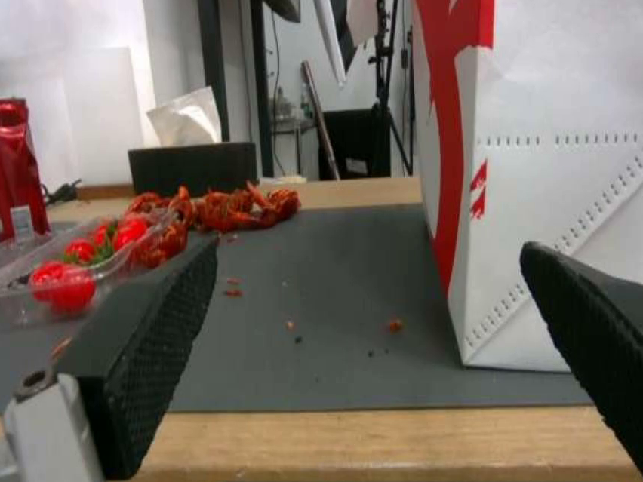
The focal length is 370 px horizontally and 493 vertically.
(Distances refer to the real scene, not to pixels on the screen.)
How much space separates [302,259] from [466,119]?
0.25 metres

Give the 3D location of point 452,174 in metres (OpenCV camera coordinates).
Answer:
(0.084, -0.032, 0.231)

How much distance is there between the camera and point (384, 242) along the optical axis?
444mm

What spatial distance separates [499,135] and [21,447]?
0.20 metres

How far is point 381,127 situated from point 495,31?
2281 millimetres

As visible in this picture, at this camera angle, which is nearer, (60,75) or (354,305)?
(354,305)

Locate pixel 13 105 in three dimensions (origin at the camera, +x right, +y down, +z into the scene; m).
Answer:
(-0.386, -0.128, 0.469)

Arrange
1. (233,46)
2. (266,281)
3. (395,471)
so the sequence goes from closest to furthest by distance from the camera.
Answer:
(395,471), (266,281), (233,46)

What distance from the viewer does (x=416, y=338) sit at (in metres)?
0.26

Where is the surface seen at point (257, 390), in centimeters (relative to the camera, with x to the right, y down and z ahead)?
(-3.9, 7.0, 23.0)

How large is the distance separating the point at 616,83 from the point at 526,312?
0.10 meters

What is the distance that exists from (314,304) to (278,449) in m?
0.14

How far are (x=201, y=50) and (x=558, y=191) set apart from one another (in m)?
1.02

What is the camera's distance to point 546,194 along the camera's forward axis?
18.9 centimetres

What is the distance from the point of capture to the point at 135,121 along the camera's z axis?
801mm

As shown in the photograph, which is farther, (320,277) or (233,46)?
(233,46)

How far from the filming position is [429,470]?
17.5 cm

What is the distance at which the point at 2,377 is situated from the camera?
25.3 cm

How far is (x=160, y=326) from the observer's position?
3.71 inches

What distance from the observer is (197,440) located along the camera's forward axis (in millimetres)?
199

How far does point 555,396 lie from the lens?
0.659 ft

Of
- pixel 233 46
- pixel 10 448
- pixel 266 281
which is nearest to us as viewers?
pixel 10 448

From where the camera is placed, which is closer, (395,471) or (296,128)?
(395,471)
